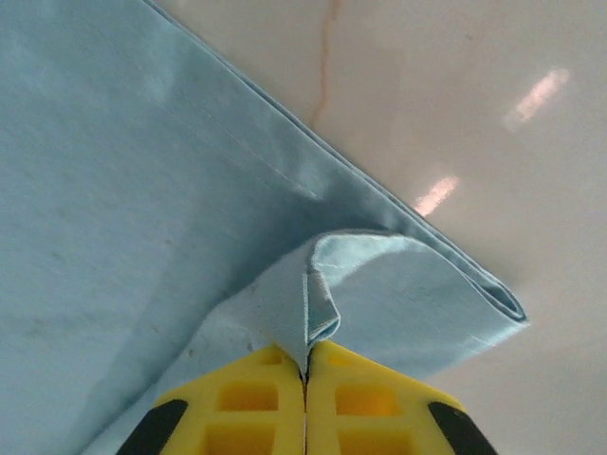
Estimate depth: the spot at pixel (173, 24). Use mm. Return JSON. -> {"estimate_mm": 91}
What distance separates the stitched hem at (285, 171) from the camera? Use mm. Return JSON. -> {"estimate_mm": 113}
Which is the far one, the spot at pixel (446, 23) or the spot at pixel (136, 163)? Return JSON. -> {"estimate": "spot at pixel (136, 163)"}
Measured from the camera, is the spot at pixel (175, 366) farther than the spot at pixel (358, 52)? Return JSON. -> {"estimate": true}
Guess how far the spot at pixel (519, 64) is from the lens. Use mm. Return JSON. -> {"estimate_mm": 95}
